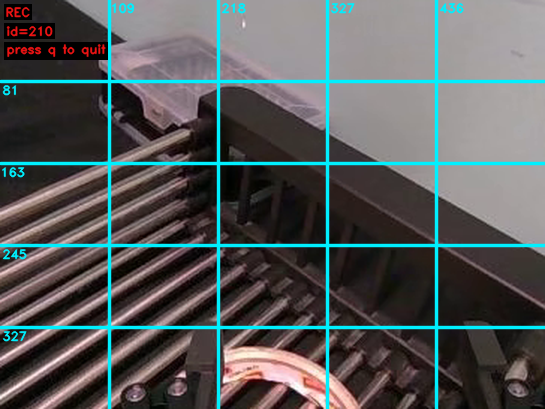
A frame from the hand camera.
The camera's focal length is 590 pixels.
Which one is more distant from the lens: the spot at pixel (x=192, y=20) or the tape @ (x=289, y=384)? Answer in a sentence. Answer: Between the spot at pixel (x=192, y=20) and the tape @ (x=289, y=384), the more distant from the lens is the spot at pixel (x=192, y=20).
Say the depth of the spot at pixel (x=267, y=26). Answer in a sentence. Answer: The z-distance from the camera to the spot at pixel (x=267, y=26) is 43.1cm.
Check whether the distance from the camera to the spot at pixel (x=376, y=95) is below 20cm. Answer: no
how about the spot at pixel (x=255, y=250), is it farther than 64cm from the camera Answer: no
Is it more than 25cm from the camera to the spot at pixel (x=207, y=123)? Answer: yes
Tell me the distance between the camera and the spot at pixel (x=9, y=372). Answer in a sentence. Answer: From where the picture was taken, the spot at pixel (x=9, y=372) is about 28.0cm away.
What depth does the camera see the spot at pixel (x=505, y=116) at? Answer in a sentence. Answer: The spot at pixel (x=505, y=116) lies at roughly 31.6cm from the camera.
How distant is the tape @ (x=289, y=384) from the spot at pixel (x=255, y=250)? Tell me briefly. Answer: Straight-line distance, the spot at pixel (x=255, y=250) to the tape @ (x=289, y=384): 8.8cm.
